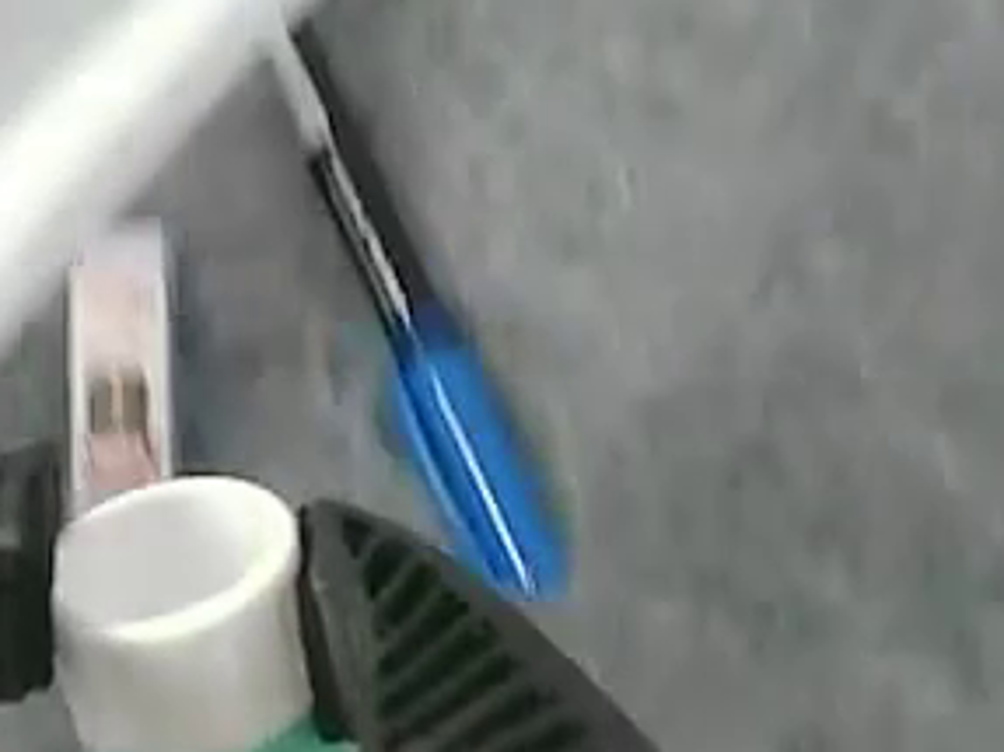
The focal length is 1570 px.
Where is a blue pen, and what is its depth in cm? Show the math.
Location: (428, 389)
Edge pixels: (273, 63), (539, 595)
Span in the image = √((539 − 273)² + (595 − 63)²) = 595 px
Real span ≈ 10.2 cm
Depth = focal length × real span ÷ span in the image = 1570 × 10.2 ÷ 595 = 26.9 cm
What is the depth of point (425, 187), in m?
0.28
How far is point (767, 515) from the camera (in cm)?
26.2
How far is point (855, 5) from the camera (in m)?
0.29
